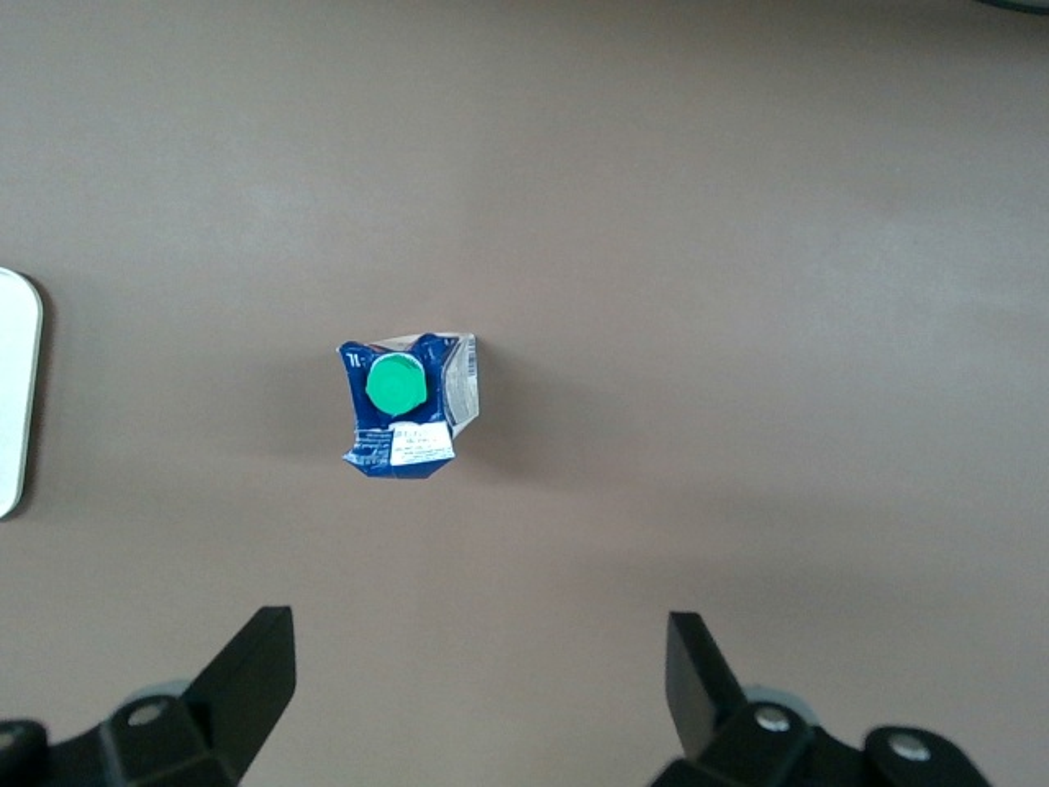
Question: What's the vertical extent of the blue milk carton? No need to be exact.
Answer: roughly 20cm

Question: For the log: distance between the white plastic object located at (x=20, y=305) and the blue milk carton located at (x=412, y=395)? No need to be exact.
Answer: roughly 41cm

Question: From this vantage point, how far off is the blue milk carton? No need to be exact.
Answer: roughly 35cm

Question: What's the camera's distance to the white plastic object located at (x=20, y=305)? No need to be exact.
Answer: roughly 52cm

